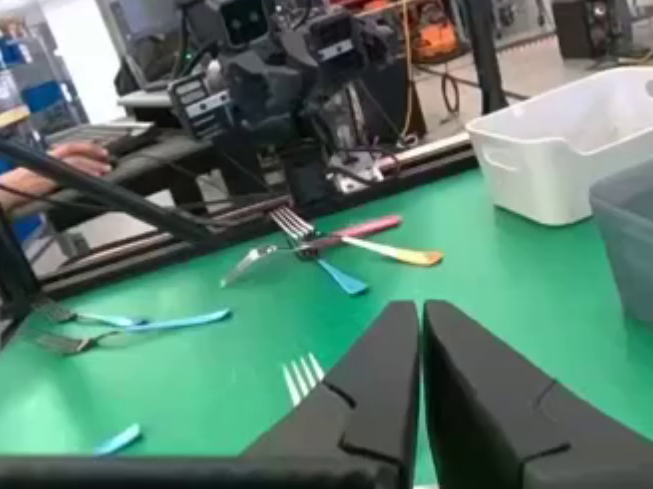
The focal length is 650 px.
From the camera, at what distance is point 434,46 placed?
4.382 m

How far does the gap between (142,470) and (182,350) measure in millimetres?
534

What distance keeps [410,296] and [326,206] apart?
271 millimetres

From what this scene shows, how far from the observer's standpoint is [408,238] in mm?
626

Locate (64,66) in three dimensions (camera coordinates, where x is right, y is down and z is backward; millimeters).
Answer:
(-1654, -1129, -4171)

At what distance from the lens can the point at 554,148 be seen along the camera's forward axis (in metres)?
0.513

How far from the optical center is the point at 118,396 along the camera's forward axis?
0.515m

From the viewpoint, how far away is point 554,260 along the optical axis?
499 mm

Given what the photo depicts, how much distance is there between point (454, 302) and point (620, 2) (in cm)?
424.3

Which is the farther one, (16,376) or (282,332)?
(16,376)

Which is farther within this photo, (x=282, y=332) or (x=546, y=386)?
(x=282, y=332)

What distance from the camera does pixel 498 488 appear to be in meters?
0.065

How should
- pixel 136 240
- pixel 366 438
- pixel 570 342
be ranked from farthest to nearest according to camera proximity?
pixel 136 240 → pixel 570 342 → pixel 366 438

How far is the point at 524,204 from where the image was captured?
570 millimetres

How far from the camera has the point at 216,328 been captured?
1.872 ft

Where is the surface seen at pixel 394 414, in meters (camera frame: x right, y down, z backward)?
(0.007, 0.018, -0.068)

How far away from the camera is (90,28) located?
417.2 cm

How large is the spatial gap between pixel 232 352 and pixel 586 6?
14.018 ft

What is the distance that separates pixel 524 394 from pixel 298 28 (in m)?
0.558

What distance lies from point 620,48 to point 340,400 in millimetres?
4672

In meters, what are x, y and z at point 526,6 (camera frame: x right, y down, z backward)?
(1.408, -1.671, -4.431)

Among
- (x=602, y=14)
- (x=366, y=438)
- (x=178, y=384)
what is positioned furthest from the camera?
(x=602, y=14)

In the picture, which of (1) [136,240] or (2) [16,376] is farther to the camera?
(1) [136,240]
